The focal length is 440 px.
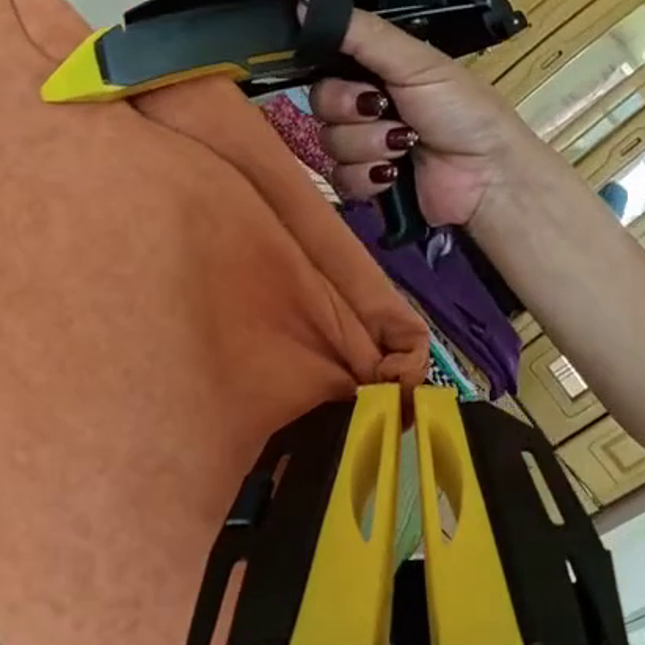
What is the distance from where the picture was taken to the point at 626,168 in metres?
1.18

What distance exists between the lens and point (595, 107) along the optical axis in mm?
1180

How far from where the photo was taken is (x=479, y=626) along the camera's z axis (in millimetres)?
55

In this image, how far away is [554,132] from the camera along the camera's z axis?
1.25 meters

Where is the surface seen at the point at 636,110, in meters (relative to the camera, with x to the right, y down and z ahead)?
(0.967, -0.748, 1.127)

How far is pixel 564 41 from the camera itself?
3.850 ft

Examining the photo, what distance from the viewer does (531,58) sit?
122.9 centimetres

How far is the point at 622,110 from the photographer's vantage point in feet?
3.76

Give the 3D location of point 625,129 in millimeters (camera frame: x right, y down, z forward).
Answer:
(937, -679, 1156)

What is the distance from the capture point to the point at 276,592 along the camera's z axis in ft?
0.21

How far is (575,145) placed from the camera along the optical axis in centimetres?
123.3

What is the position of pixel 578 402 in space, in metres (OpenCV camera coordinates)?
(0.882, 0.256, 1.331)
